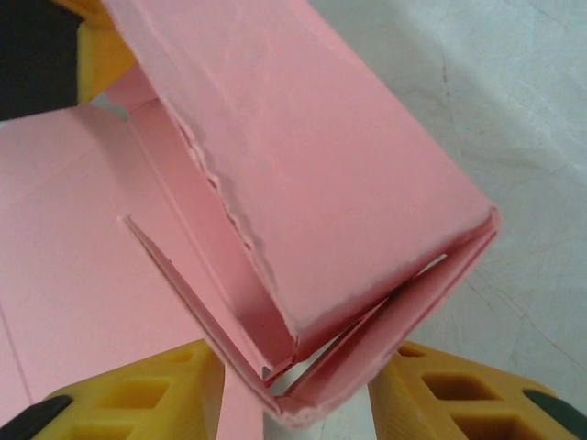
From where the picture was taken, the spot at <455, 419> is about 0.06m away.
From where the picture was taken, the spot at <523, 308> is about 0.15m away.
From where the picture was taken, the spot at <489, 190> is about 0.16m away.
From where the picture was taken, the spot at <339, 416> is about 0.15m away.
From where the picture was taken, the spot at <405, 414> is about 0.06m away.
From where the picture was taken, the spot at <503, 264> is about 0.15m away.
